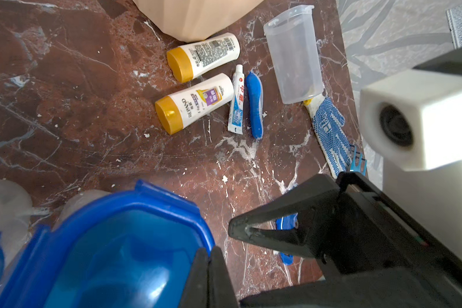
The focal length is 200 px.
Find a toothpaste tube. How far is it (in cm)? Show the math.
Location: (236, 110)
Opposite edges: (235, 133), (237, 64)
Apparent span = √((237 − 235)² + (133 − 64)²) = 69 px
Real span ≈ 10.7 cm
Depth = focal length × real span ÷ apparent span = 200 × 10.7 ÷ 69 = 31.0 cm
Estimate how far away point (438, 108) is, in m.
0.07
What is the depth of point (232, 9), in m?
0.21
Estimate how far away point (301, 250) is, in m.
0.15
